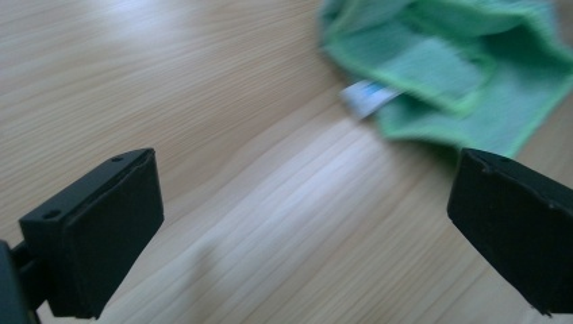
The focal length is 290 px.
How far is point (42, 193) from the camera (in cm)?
13.7
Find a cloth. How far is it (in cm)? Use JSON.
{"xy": [472, 57], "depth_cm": 18.9}
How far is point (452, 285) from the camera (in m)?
0.128
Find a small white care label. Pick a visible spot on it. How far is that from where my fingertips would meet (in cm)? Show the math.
Where the fingertips would meet: pixel (312, 167), depth ~ 11.2 cm
Small white care label: pixel (366, 95), depth ~ 17.3 cm
Ahead = object depth - fingertip depth = 17.3 - 11.2 = 6.1 cm
Right of the fingertips ~ 3.7 cm
Down from the fingertips ~ -4.1 cm
Total distance = sqrt(ahead**2 + right**2 + down**2) = sqrt(6.1**2 + 3.7**2 + (-4.1)**2) = 8.2 cm
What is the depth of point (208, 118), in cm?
16.5
